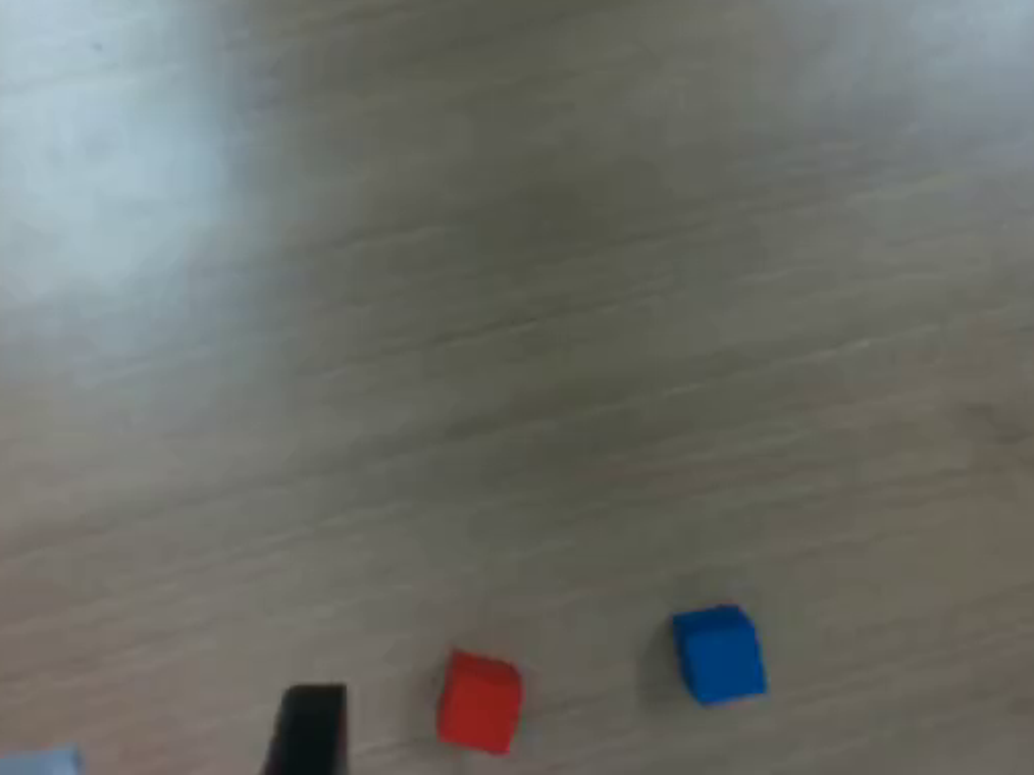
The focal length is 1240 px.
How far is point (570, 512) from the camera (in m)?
0.469
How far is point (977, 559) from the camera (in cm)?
47.8
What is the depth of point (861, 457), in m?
0.475
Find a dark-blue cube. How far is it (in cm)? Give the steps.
Position in the image: (718, 651)
Endpoints: (709, 608), (729, 699)
Size in the image = sqrt((729 - 709)**2 + (699 - 608)**2) = 93 px
True size ~ 3.2 cm
Depth = focal length * true size / size in the image = 1240 * 3.2 / 93 = 42.7 cm
